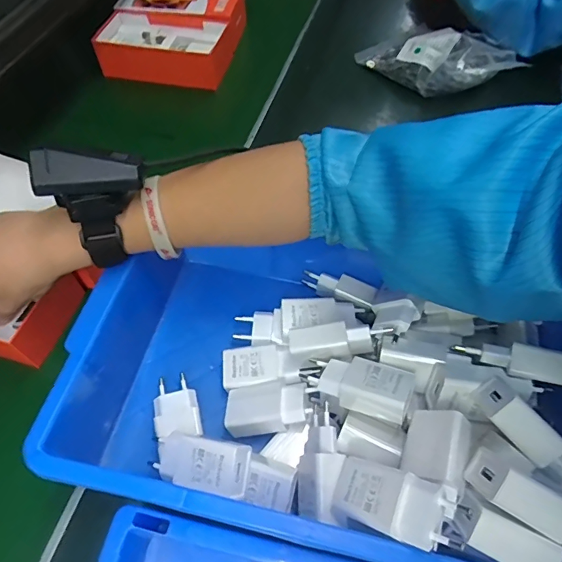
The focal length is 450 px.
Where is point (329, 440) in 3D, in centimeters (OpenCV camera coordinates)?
(3.4, 11.1, 31.5)

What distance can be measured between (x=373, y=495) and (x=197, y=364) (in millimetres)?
197

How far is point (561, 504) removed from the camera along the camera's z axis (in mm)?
246

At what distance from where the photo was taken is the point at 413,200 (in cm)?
27.5

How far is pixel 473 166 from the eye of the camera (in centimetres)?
25.0

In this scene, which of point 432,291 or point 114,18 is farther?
point 114,18

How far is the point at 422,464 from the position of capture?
1.000 feet

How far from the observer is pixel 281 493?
319 millimetres

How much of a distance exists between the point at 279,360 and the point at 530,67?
556 mm

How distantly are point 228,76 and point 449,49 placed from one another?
0.306m

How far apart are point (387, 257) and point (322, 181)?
7.1 centimetres

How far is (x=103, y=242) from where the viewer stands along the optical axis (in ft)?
1.062

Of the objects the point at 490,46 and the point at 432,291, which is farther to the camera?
the point at 490,46

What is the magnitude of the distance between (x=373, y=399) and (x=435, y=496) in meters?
0.076

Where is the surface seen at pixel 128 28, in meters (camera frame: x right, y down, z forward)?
(-0.225, -0.373, 0.669)

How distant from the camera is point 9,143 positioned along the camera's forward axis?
2.142 ft

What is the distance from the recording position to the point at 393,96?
63.3cm

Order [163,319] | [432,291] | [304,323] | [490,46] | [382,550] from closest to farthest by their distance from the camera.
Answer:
1. [382,550]
2. [432,291]
3. [304,323]
4. [163,319]
5. [490,46]

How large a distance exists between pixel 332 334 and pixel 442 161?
155 mm

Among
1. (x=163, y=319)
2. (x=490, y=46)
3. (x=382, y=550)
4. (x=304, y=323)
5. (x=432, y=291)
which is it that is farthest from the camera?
(x=490, y=46)

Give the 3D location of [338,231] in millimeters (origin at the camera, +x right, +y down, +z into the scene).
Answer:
(42, -37, 335)

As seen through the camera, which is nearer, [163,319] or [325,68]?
[163,319]

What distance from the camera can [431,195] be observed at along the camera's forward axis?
26.1cm
